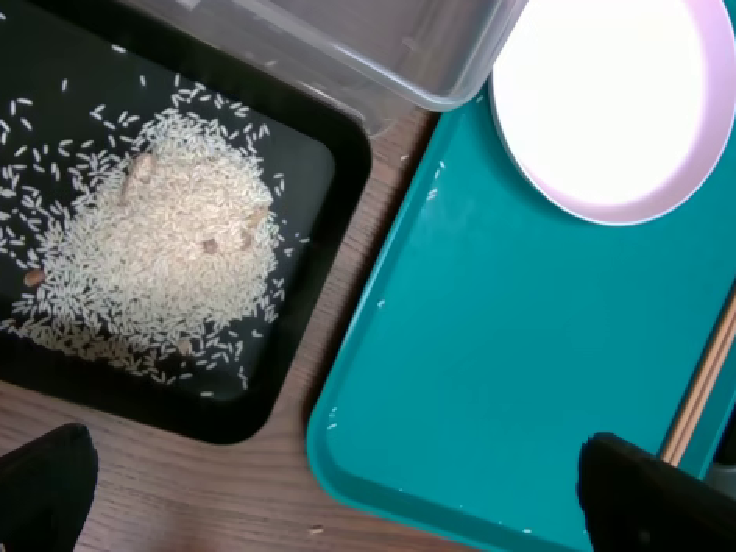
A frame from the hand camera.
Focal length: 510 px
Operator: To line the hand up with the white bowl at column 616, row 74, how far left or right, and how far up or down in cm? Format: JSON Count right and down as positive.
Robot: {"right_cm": 18.9, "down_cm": -4.3}
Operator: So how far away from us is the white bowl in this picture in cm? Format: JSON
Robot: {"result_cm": 34.3}
